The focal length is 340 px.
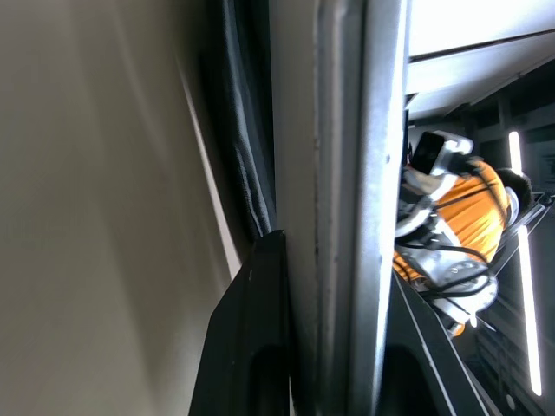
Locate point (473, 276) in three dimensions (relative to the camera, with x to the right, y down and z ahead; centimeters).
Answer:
(21.6, 7.7, 37.5)

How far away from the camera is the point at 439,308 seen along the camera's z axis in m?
0.389

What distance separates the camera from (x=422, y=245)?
357mm

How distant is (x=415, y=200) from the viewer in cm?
35.0

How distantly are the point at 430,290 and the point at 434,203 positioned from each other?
10.9 centimetres

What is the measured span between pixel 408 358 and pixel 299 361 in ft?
0.065

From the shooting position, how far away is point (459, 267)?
372 millimetres

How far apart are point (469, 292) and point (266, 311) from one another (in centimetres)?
39.3

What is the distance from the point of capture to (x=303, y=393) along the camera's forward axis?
0.064 m

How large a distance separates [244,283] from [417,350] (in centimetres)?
3.5

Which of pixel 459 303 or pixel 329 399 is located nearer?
pixel 329 399

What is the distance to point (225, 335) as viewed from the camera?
0.206ft

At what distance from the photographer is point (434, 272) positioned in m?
0.373

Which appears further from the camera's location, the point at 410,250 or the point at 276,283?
the point at 410,250

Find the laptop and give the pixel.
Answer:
(346, 174)

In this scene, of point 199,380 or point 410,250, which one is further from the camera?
point 410,250

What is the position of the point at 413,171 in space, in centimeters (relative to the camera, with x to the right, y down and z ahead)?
(14.2, -3.8, 35.7)

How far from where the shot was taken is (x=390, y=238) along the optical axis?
0.184ft
